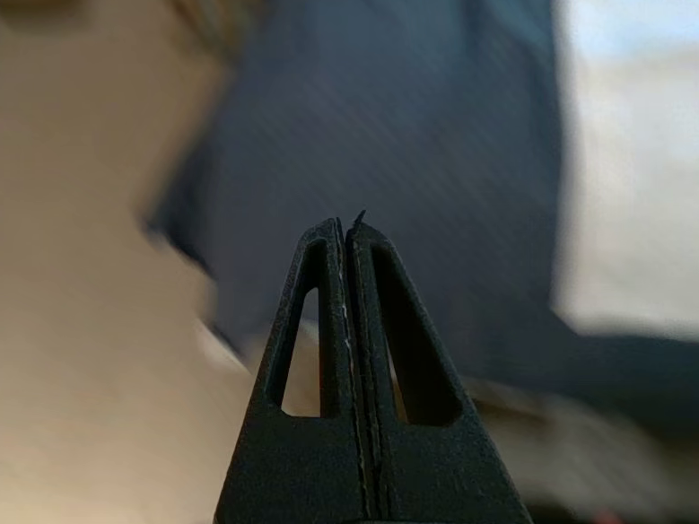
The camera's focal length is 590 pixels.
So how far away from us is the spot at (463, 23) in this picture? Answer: Its depth is about 37.0 cm.
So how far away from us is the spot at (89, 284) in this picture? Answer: Its depth is about 100.1 cm.
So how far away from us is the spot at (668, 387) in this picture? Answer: Its depth is about 40.5 cm.
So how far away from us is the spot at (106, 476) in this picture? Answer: Its depth is about 88.5 cm.
